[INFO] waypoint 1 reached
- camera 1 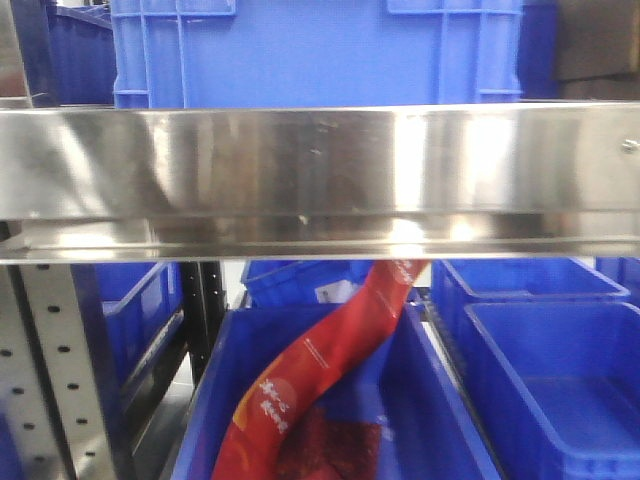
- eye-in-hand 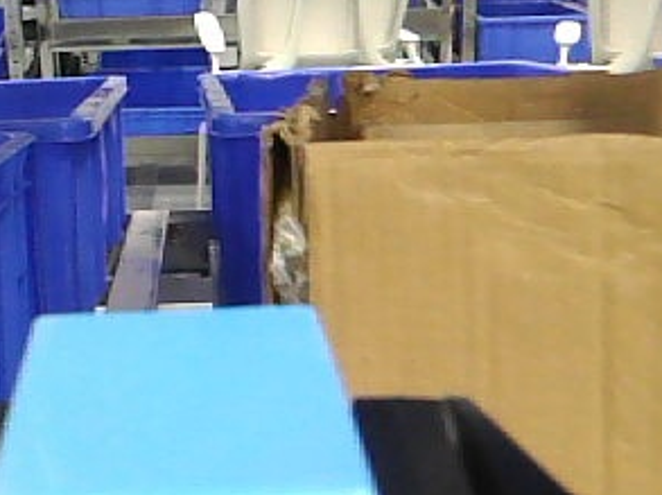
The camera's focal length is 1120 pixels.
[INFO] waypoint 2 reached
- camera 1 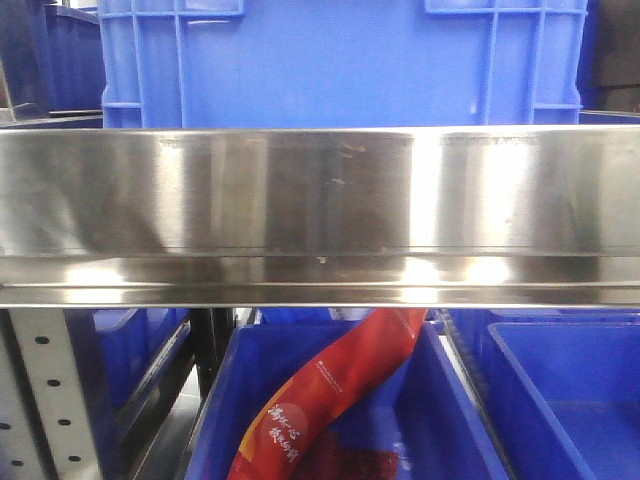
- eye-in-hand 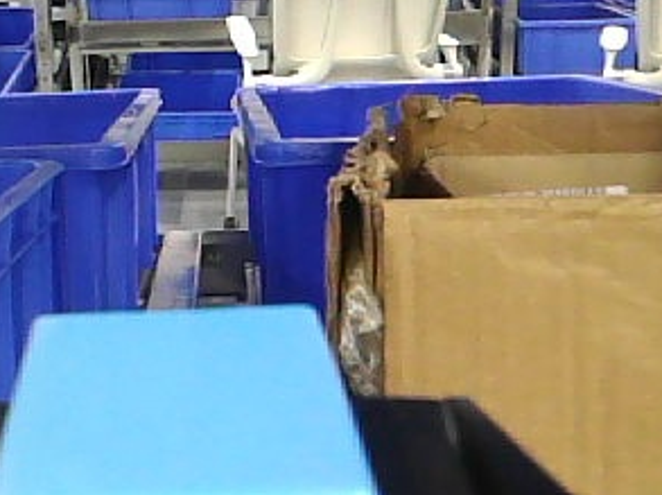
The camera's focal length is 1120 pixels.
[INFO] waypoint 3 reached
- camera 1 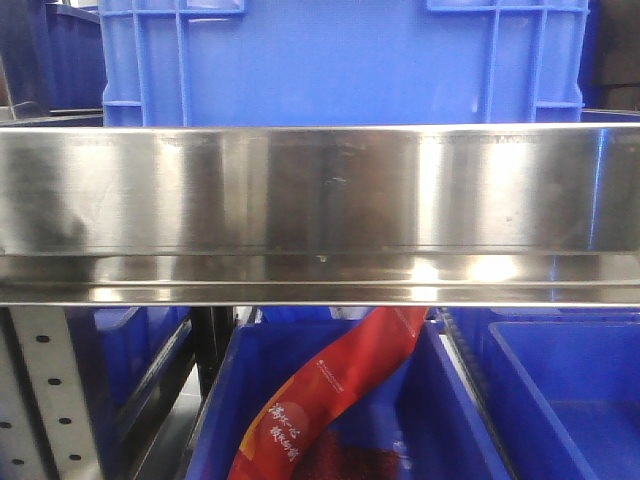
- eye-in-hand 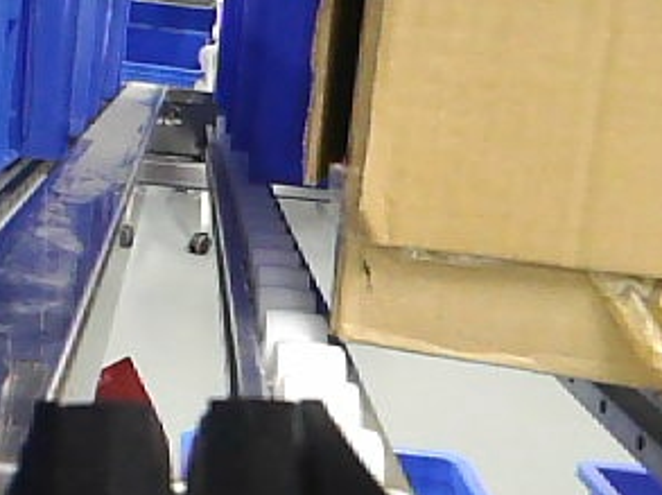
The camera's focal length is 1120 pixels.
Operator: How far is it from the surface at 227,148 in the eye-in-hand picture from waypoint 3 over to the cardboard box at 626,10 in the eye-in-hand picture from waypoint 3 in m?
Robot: 0.522 metres
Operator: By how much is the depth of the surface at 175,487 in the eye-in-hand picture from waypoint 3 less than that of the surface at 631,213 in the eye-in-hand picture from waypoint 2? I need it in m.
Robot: 0.256 metres
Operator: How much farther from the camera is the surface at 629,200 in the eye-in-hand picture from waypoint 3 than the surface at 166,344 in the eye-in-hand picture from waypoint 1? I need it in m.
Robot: 0.244 metres
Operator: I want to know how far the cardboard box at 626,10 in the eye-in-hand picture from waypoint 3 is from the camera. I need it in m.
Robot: 0.338 metres
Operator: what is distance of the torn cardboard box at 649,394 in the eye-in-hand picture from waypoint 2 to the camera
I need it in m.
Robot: 0.364 metres
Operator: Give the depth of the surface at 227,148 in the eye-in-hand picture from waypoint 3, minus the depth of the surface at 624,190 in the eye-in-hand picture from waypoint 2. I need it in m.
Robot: 0.208 metres
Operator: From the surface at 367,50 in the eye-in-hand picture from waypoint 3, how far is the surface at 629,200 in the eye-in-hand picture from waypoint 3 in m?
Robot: 0.090 metres
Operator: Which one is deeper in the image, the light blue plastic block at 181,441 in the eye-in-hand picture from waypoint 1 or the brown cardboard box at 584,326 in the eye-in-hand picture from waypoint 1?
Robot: The brown cardboard box
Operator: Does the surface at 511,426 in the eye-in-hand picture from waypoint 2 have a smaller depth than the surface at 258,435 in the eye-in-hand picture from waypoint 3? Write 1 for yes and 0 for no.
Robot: 0
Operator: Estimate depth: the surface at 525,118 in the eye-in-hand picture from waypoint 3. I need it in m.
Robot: 0.343 metres
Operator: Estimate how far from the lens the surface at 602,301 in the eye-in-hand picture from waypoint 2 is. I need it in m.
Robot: 0.359 metres
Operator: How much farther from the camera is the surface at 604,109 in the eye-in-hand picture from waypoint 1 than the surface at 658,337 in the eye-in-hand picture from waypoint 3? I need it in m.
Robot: 0.333 metres
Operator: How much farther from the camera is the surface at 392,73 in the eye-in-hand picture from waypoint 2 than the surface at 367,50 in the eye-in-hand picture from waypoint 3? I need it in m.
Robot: 2.253 metres
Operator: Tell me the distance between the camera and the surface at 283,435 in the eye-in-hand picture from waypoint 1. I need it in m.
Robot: 0.093 metres
